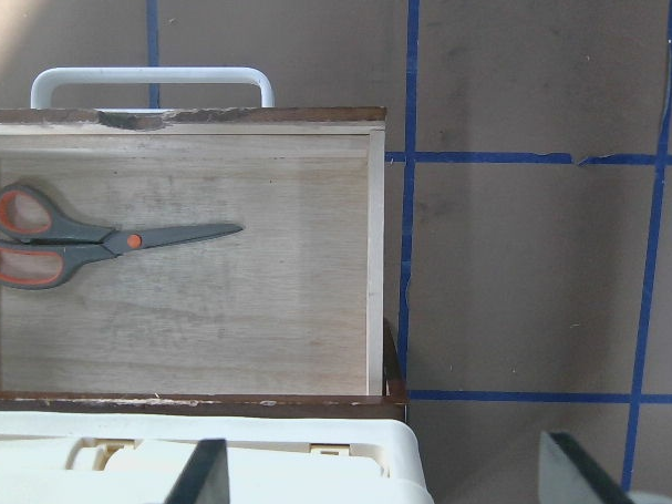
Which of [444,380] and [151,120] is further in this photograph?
[444,380]

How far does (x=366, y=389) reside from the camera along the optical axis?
351 mm

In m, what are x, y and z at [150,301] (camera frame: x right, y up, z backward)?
(-0.137, -0.037, -0.381)

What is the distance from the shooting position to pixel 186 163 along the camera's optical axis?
1.246ft

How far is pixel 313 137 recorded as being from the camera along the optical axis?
33.1cm

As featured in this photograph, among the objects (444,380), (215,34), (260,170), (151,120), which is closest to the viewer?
(151,120)

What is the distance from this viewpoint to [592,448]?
1.686ft

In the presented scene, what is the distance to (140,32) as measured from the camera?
0.480 meters

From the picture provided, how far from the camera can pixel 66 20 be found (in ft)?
1.577

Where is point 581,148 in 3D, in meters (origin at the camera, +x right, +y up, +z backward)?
(0.228, 0.095, -0.475)

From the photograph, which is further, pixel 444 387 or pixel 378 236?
pixel 444 387

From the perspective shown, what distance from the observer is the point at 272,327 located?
379 millimetres

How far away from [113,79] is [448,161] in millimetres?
289

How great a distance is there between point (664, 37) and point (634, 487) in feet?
1.443

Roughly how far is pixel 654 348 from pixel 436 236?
242 mm

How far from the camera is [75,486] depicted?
23.4cm

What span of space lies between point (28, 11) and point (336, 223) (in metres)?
0.366

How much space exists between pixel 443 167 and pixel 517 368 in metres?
0.211

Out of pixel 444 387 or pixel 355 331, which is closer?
pixel 355 331

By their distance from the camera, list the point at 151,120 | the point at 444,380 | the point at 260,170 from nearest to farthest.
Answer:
the point at 151,120 → the point at 260,170 → the point at 444,380

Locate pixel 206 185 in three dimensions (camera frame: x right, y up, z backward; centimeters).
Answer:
(-9.5, 4.9, -38.0)

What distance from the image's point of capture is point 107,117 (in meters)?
0.324

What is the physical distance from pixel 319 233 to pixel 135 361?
6.56 inches
